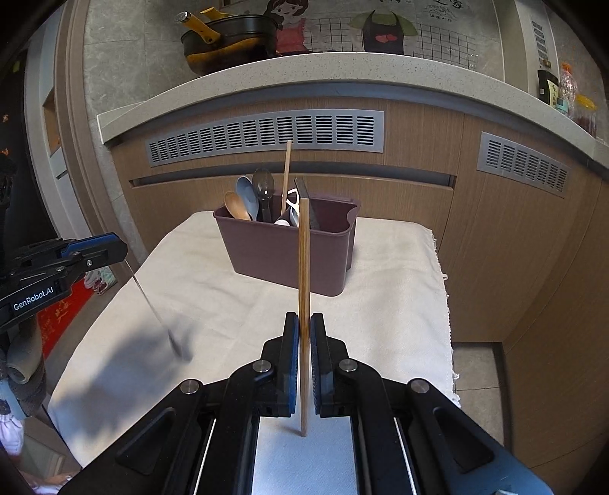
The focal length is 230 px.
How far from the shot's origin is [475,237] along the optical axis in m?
0.41

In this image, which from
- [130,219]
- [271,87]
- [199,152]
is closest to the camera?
[271,87]

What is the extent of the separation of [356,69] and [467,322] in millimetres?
707

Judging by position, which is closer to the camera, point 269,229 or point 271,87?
point 269,229

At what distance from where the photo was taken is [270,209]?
0.34m

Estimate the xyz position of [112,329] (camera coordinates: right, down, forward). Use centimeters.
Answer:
(-31.0, 11.5, 27.3)

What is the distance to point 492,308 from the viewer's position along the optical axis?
1.656 feet

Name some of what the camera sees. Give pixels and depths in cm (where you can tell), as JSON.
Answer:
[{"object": "wooden chopstick", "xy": [303, 267]}, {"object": "spoon", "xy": [174, 343], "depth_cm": 25.9}, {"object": "white cloth", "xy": [381, 305], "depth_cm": 28.2}]

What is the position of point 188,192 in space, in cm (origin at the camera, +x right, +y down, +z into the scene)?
(-29.7, -17.1, 53.8)

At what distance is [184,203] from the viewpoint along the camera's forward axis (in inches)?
22.19

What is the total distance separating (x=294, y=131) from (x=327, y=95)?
0.09 meters

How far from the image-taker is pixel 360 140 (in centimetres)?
37.2

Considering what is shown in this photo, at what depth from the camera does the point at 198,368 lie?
0.23m

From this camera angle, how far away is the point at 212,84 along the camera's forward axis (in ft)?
1.09

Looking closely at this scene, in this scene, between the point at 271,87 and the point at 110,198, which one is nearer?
the point at 271,87

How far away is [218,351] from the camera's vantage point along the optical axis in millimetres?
251

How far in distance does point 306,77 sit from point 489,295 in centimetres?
66.6

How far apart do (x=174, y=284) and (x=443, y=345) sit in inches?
15.85
